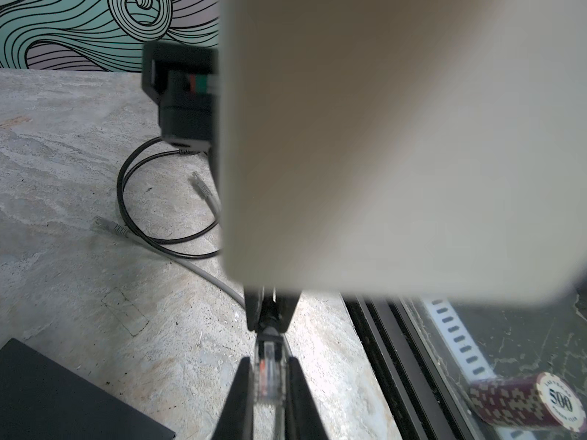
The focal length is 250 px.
Which is further into the scene, the spot at pixel (159, 405) or the spot at pixel (87, 189)?
spot at pixel (87, 189)

need distance the spot at pixel (162, 186) to the spot at pixel (91, 289)
Measure in centimeters. A rough figure will do. Number only.
15

Can you see whether the spot at pixel (91, 289) or the spot at pixel (77, 122) is farther from the camera?
spot at pixel (77, 122)

Work out how far the spot at pixel (510, 347) is from the camera's viewpoint. Measure in centimeters. A rough figure will do. Number only.
34

Tell me how far it is between the spot at pixel (159, 405) and the spot at pixel (510, 347). Measure in centimeters. A rough figure will do. Number only.
41

I'd like the distance from the camera to the spot at pixel (162, 186). Measure in centimeters. A rough figure will do. Number only.
34

Distance of the spot at pixel (98, 136) from the lens in centimeters? A rough figure will do. Number only.
36

